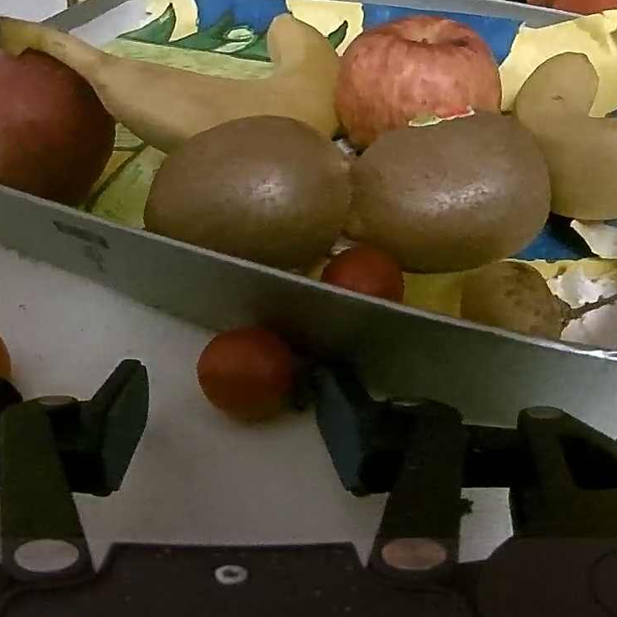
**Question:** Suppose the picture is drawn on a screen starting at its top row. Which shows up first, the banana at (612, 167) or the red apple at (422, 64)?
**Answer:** the red apple

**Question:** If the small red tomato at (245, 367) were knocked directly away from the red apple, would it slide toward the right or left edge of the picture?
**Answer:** left

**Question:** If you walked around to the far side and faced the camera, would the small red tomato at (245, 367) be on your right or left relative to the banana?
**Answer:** right

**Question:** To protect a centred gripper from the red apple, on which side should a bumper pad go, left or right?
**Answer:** right

